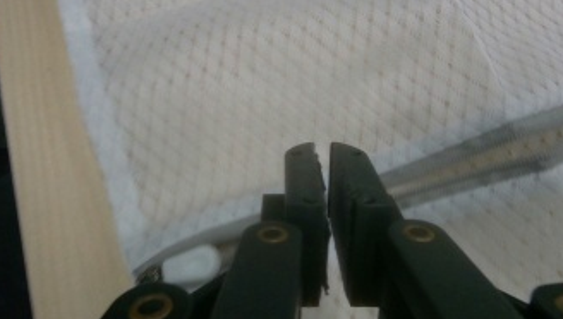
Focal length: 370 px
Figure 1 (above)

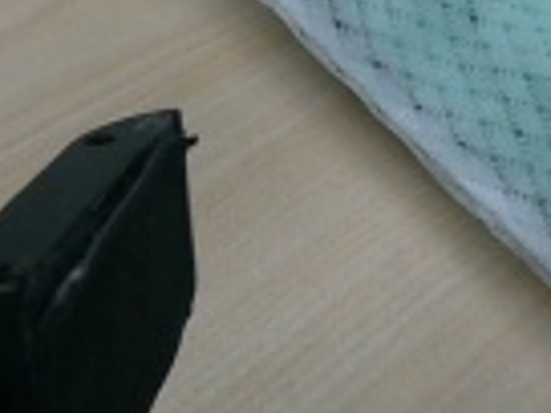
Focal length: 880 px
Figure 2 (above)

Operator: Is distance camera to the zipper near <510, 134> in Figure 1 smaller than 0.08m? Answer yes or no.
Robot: No
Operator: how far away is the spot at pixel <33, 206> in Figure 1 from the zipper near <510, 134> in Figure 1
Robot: Roughly 0.186m
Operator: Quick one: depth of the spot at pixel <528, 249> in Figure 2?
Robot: Roughly 0.181m
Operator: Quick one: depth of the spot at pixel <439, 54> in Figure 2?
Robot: Roughly 0.199m
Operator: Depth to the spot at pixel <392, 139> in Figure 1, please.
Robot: Roughly 0.145m
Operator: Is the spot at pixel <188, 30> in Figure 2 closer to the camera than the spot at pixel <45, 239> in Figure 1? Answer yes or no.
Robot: No
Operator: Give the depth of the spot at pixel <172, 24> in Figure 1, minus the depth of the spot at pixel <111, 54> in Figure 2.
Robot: -0.055m
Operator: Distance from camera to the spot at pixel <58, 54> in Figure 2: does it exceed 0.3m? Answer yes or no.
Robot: No
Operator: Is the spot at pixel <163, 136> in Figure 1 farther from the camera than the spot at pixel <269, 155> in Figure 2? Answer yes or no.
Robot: No
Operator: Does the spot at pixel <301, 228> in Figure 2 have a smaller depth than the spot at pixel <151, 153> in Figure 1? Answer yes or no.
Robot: No
